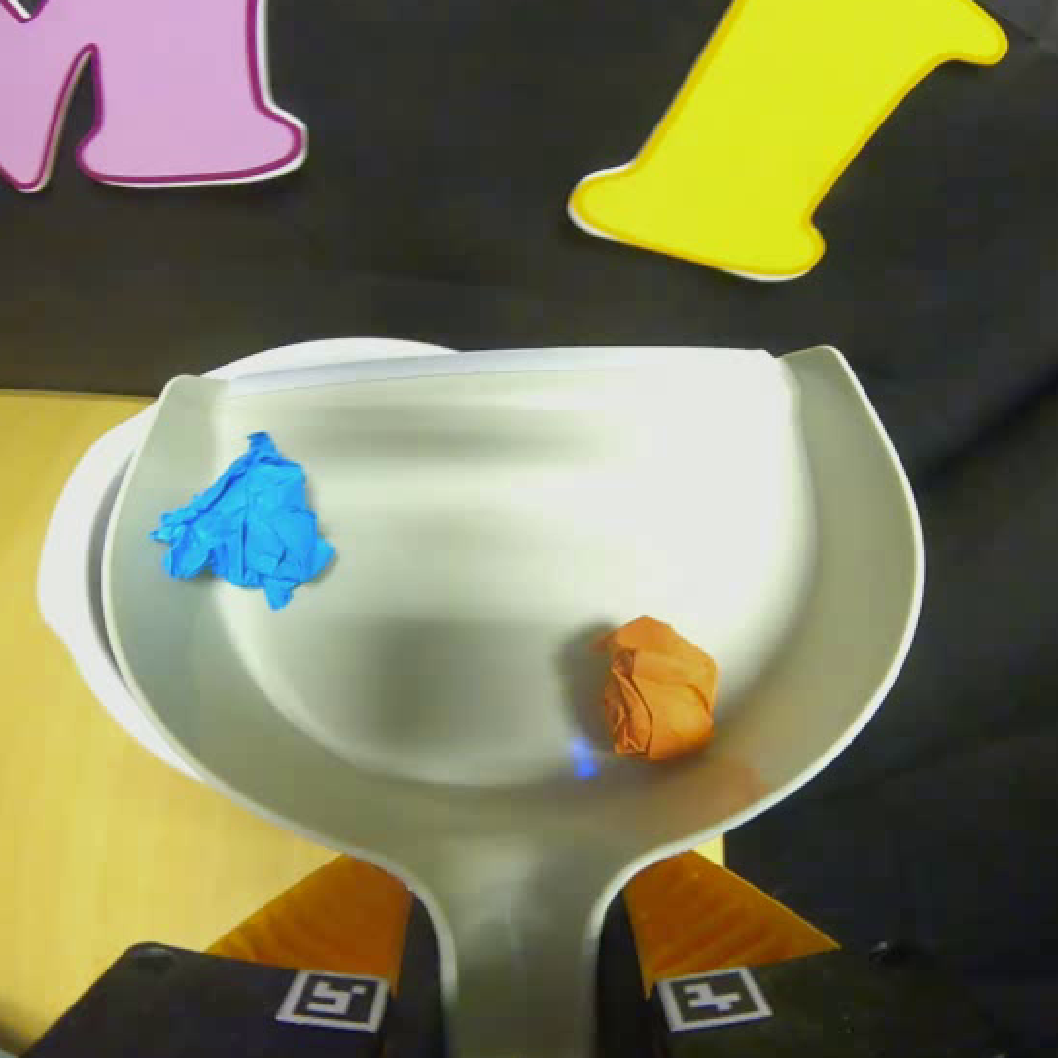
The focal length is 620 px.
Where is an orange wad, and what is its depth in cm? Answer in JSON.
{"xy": [660, 687], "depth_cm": 14.4}
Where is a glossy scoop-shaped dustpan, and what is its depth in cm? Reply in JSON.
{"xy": [823, 613], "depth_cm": 14.9}
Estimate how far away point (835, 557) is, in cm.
15.2
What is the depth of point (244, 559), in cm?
16.8
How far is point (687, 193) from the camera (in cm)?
26.5
